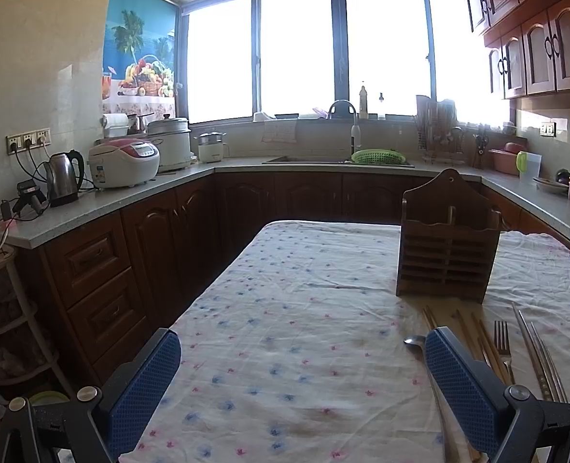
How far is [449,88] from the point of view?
170.7cm

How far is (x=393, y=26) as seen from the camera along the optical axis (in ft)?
5.50

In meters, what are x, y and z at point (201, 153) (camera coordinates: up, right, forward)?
(0.508, -0.547, 1.833)

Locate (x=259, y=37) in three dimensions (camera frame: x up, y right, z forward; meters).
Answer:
(1.523, -0.222, 1.967)

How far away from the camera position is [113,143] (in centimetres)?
110.8

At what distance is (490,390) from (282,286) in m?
0.41

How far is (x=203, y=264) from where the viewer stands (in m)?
1.57

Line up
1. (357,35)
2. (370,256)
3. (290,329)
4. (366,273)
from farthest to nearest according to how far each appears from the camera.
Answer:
(357,35)
(370,256)
(366,273)
(290,329)

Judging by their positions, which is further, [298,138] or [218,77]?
[218,77]

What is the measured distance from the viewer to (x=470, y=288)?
36.8 centimetres

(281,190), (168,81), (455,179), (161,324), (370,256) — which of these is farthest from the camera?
(168,81)

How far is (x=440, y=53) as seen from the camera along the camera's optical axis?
1642 mm

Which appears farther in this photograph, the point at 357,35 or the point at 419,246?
the point at 357,35

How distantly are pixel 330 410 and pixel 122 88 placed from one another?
2.12m

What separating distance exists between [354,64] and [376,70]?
0.540 feet

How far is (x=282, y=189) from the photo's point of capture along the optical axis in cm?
153.2

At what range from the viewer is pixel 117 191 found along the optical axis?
1105mm

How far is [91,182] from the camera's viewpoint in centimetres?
119.1

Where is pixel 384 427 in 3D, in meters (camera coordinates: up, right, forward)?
(-0.170, 0.084, 0.205)

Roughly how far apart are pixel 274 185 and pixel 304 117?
0.70 m

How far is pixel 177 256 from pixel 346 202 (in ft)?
2.84

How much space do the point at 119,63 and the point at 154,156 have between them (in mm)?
1009

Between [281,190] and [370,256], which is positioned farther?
[281,190]
